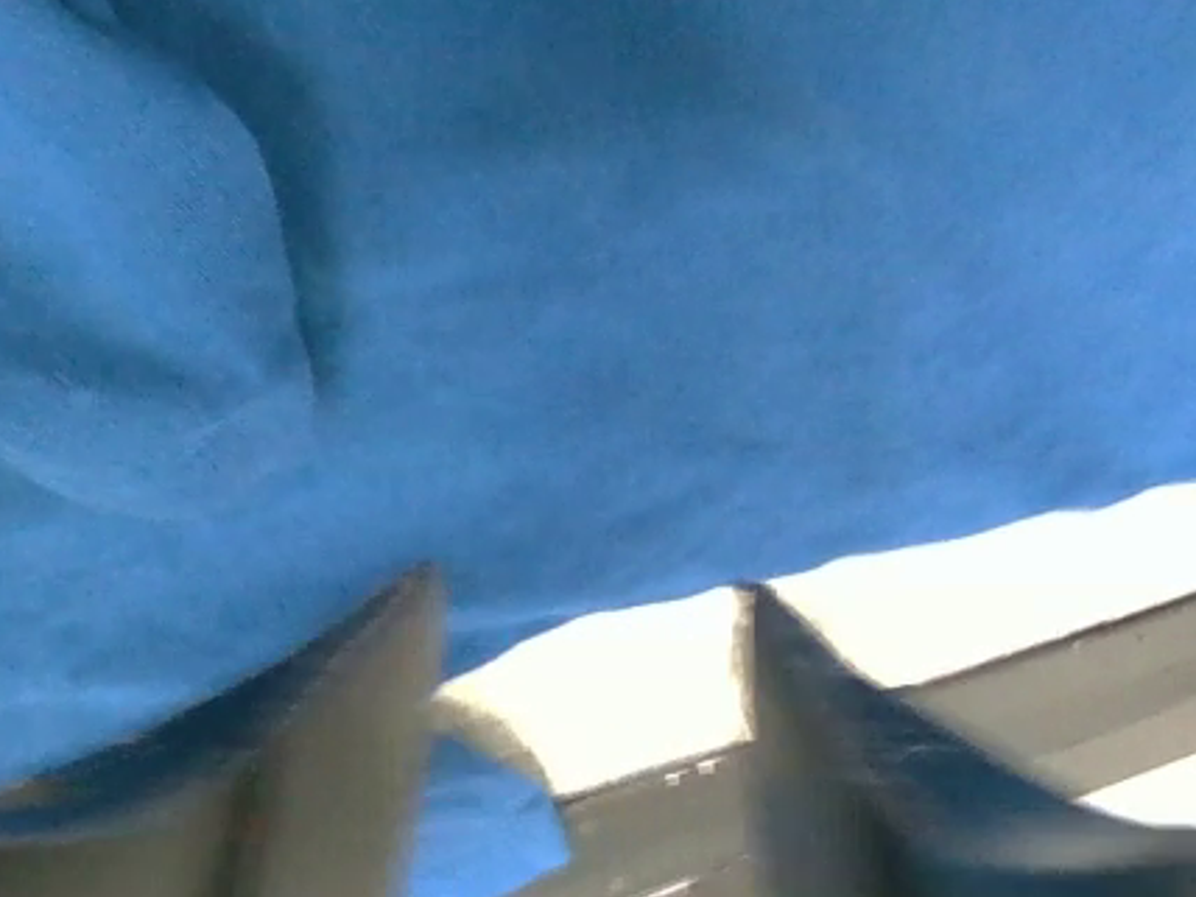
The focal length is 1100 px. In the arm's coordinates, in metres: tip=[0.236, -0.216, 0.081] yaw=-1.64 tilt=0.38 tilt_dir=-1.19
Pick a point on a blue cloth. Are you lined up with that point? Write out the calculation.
Blue cloth: pixel (610, 197)
Spot straight below the gripper: (465, 321)
Error right in the picture ~ 0.028 m
Error up in the picture ~ 0.021 m
Picture right, in the arm's axes = (cos(yaw), sin(yaw)) = (cos(-1.64), sin(-1.64)) = (-0.069, -0.998)
Picture up, in the arm's axes = (-sin(yaw), cos(yaw)) = (0.998, -0.069)
Move = error right * picture right + error up * picture up = 0.028 * (-0.069, -0.998) + 0.021 * (0.998, -0.069) = (0.019, -0.029) m
Goal = tip + move = (0.236, -0.216) + (0.019, -0.029) = (0.255, -0.245) m
Distance to move = sqrt(0.019**2 + (-0.029)**2) = 0.035 m
Lined up (within 0.02 m)? 0.035 >= 0.02, so no
